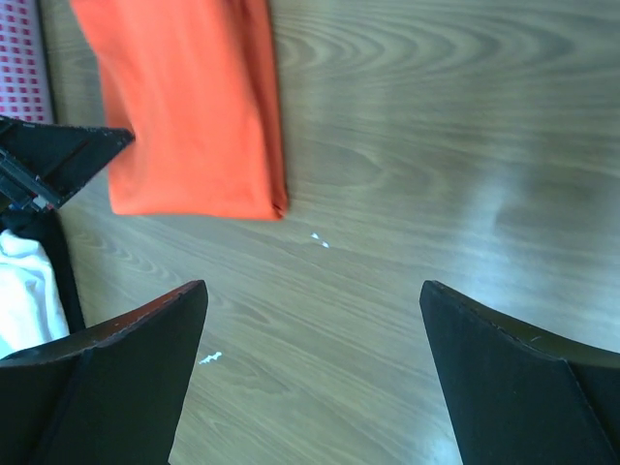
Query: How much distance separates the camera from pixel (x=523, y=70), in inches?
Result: 5.9 inches.
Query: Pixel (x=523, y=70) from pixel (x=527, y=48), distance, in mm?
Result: 8 millimetres.
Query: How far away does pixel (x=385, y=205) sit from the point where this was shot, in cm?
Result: 20.6 centimetres.
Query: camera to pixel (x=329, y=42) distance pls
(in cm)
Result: 19.7 centimetres.
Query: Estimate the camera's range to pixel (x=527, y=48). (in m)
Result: 0.149 metres.
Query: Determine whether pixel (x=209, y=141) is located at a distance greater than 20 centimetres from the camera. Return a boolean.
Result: True
